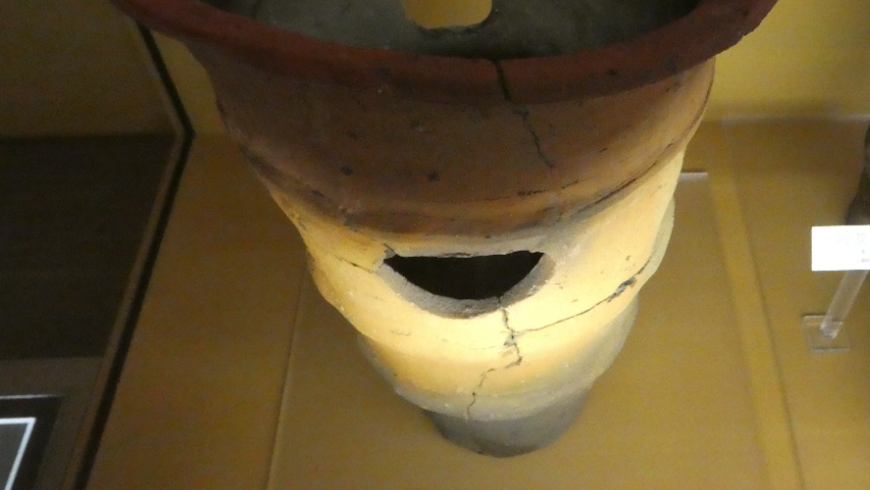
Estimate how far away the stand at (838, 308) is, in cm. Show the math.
Edge pixels: (844, 272), (823, 353)
Physical size ≈ 8.0 cm
Size in pixels = sqrt((844 - 823)^2 + (353 - 272)^2) = 84 px
Focal length ≈ 850 px
Distance from the camera = focal length * physical size / size in pixels = 850 * 8.0 / 84 = 81.0 cm
